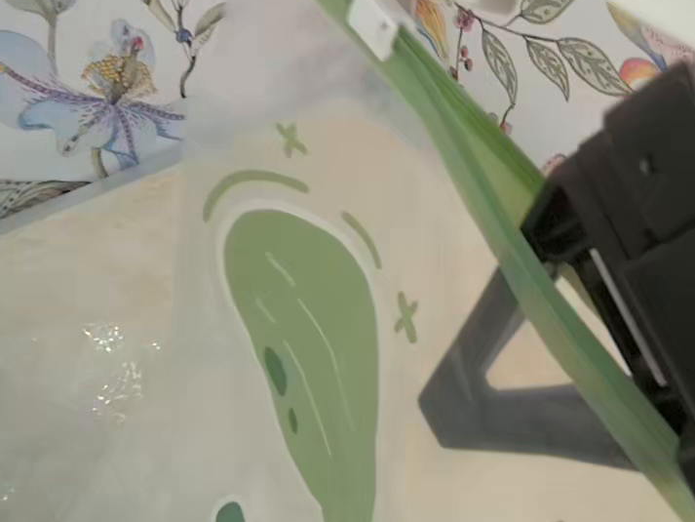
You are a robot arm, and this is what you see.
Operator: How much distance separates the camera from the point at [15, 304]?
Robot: 53 cm
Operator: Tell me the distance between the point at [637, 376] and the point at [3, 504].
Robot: 41 cm
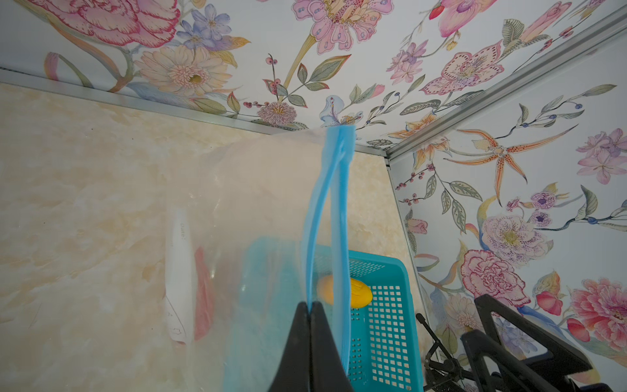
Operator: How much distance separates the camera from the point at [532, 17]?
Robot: 39 cm
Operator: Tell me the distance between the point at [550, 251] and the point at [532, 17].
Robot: 44 cm
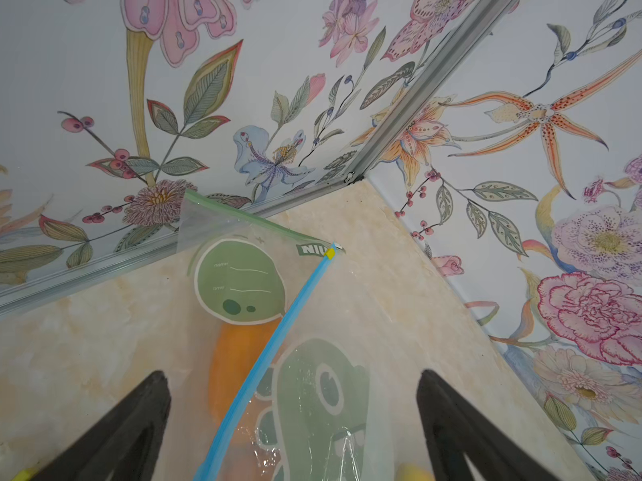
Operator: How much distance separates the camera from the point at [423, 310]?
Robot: 50 cm
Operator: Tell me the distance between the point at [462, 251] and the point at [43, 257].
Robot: 65 cm
